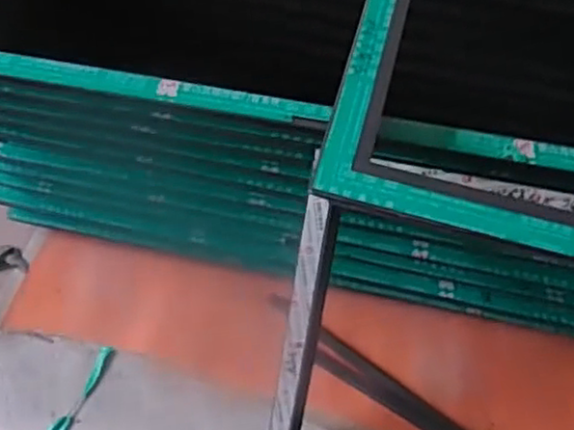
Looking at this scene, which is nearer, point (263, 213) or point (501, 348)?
point (263, 213)

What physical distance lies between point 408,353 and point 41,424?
2.619ft

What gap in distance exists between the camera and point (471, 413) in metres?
1.474

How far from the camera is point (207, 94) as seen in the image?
41.27 inches

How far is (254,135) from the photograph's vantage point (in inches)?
43.96

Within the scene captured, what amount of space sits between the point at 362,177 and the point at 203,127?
0.347 meters

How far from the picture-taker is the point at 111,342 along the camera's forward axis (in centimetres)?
160.5

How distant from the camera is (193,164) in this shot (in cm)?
127.9

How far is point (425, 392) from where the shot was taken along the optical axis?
149.2cm

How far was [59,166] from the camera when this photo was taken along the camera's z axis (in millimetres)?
1412

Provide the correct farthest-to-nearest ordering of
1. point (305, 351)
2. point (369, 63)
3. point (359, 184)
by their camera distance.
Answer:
point (305, 351), point (369, 63), point (359, 184)

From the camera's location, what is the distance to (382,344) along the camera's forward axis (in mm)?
1523

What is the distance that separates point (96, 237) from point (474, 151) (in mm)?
976

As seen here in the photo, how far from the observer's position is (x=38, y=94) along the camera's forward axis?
44.21 inches

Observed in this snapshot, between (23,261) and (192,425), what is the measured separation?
560 millimetres

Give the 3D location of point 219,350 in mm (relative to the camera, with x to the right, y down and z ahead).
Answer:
(-162, 320, 1620)

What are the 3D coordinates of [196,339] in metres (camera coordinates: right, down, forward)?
(-0.218, 0.297, 1.629)

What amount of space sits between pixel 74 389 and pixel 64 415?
0.173ft

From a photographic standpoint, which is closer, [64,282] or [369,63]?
[369,63]

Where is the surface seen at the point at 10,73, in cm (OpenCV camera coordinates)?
(-45.6, -23.3, 107.3)

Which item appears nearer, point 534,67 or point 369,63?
point 369,63

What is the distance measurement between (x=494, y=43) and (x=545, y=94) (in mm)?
172

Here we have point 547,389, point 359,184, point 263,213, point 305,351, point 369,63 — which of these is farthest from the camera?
point 547,389
